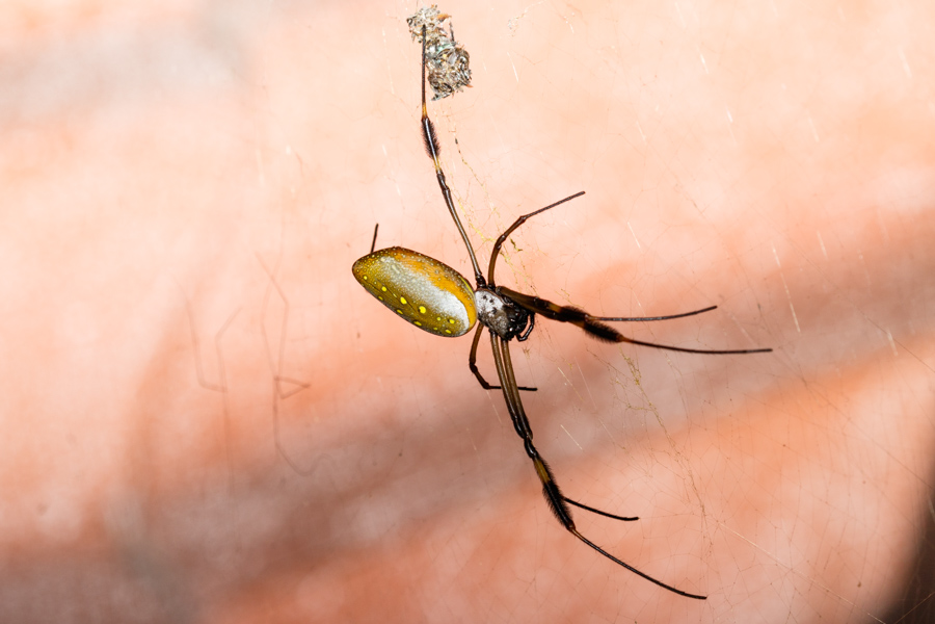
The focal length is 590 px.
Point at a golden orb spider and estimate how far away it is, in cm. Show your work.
Position in the image: (502, 319)
Endpoints: (423, 28), (701, 598)
Apparent size = √((701 - 423)² + (598 - 28)²) = 634 px
Physical size ≈ 10.3 cm
Distance from the camera = focal length × physical size / apparent size = 590 × 10.3 / 634 = 9.6 cm
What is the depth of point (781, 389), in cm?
10.6
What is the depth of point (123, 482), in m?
0.120
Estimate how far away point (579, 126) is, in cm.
10.7
